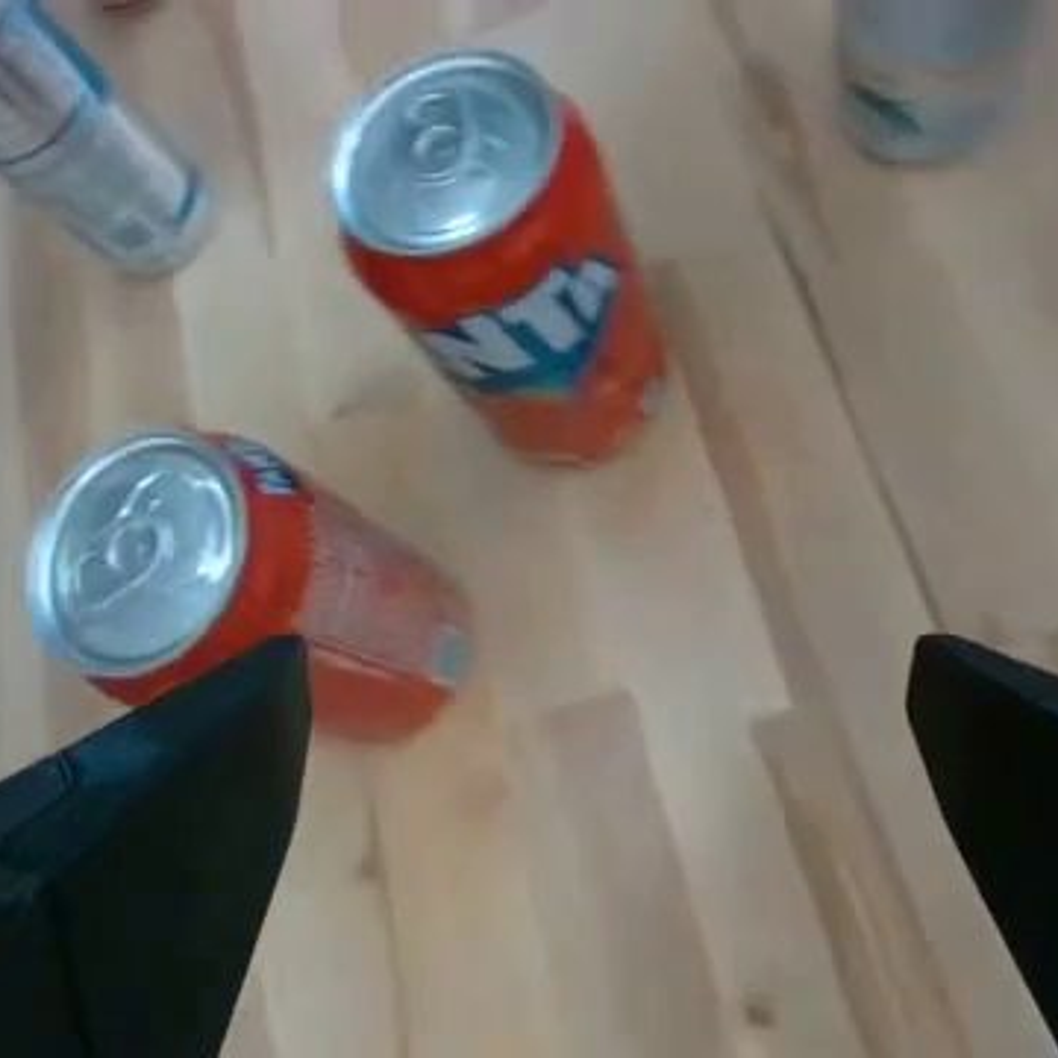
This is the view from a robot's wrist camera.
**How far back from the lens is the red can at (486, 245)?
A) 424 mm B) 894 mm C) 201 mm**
C) 201 mm

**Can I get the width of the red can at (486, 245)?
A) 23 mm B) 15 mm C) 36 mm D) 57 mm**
D) 57 mm

